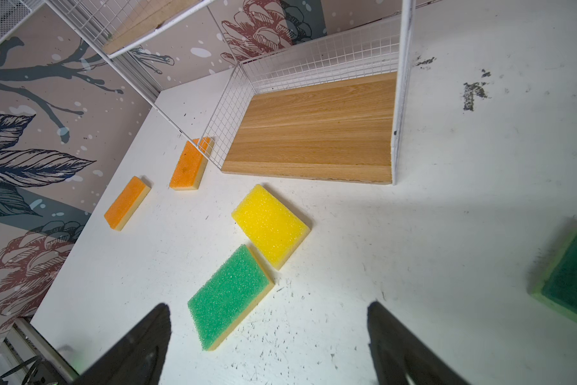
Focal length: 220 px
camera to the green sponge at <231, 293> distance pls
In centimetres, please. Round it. 29 cm
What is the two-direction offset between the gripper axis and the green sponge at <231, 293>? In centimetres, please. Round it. left: 5 cm; down: 16 cm
